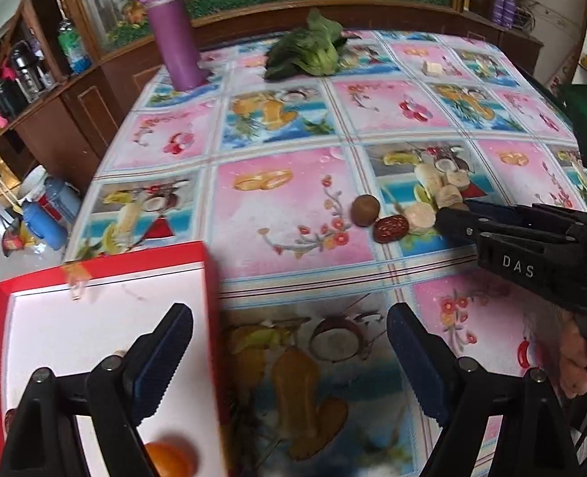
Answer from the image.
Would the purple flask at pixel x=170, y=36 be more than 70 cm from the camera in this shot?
no

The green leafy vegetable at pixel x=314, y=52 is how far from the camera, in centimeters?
Depth: 31.4 cm.

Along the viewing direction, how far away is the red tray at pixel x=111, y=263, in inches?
That's 6.7 in.

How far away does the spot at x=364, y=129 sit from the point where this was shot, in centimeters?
Its depth is about 27.5 cm.

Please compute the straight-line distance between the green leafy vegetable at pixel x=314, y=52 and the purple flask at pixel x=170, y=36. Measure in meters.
Somewhere around 0.217 m.

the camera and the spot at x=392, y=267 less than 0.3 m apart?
yes

